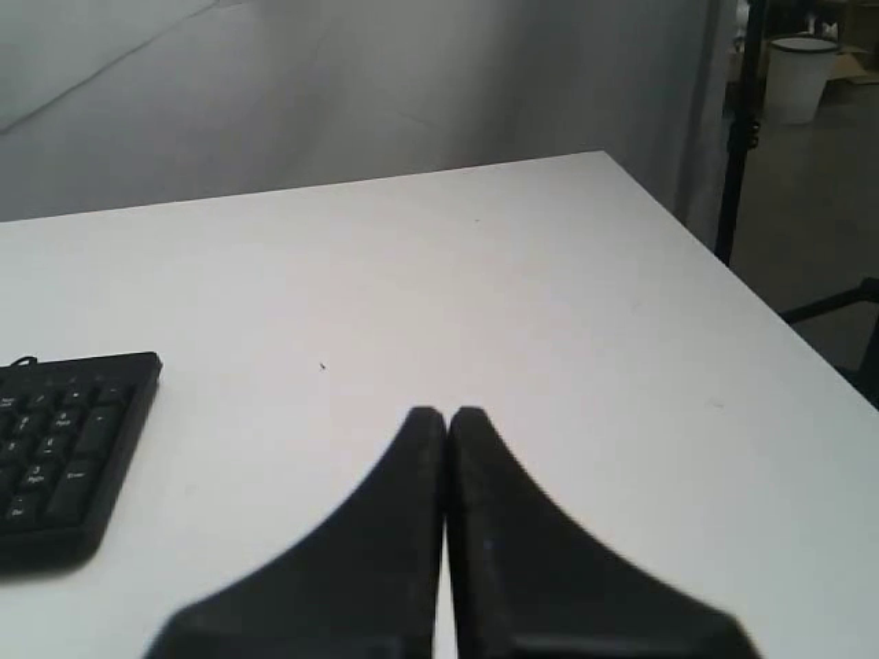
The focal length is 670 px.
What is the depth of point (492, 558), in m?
0.07
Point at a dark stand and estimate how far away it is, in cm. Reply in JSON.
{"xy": [735, 124], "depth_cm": 89.8}
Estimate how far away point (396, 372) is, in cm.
41.2
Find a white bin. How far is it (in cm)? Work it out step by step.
Pixel: (800, 76)
Opposite edges: (797, 124), (805, 35)
Size in the image = sqrt((805 - 797)^2 + (124 - 35)^2) = 89 px
Real size: about 36.6 cm
Depth = focal length * real size / size in the image = 670 * 36.6 / 89 = 275.5 cm
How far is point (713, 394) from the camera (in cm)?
38.2
